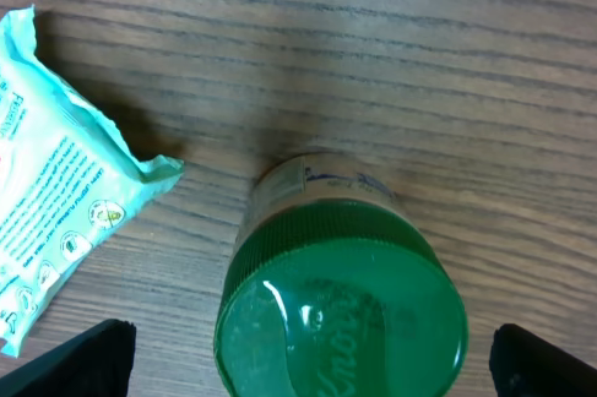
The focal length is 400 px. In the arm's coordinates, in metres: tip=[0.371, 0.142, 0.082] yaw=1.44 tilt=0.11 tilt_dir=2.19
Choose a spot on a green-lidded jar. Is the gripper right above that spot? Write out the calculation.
Green-lidded jar: pixel (340, 335)
Where the gripper would land: (312, 334)
Error right in the image ≈ 0.007 m
Error up in the image ≈ -0.001 m
Image right, in the arm's axes = (cos(yaw), sin(yaw)) = (cos(1.44), sin(1.44)) = (0.130, 0.991)
Image up, in the arm's axes = (-sin(yaw), cos(yaw)) = (-0.991, 0.130)
Move = error right · image right + error up · image up = 0.007 · (0.130, 0.991) + (-0.001) · (-0.991, 0.130) = (0.002, 0.007) m
New position = tip + move = (0.371, 0.142) + (0.002, 0.007) = (0.373, 0.149) m
Distance to move = √(0.002² + 0.007²) = 0.007 m
Lined up (within 0.02 m)? 0.007 < 0.02, so yes
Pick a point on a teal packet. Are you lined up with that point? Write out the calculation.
Teal packet: pixel (38, 180)
Where the gripper would land: (312, 334)
Error right in the image ≈ -0.094 m
Error up in the image ≈ 0.021 m
Image right, in the arm's axes = (cos(yaw), sin(yaw)) = (cos(1.44), sin(1.44)) = (0.130, 0.991)
Image up, in the arm's axes = (-sin(yaw), cos(yaw)) = (-0.991, 0.130)
Move = error right · image right + error up · image up = -0.094 · (0.130, 0.991) + 0.021 · (-0.991, 0.130) = (-0.033, -0.090) m
New position = tip + move = (0.371, 0.142) + (-0.033, -0.090) = (0.338, 0.052) m
Distance to move = √((-0.033)² + (-0.090)²) = 0.096 m
Lined up (within 0.02 m)? 0.096 ≥ 0.02, so no
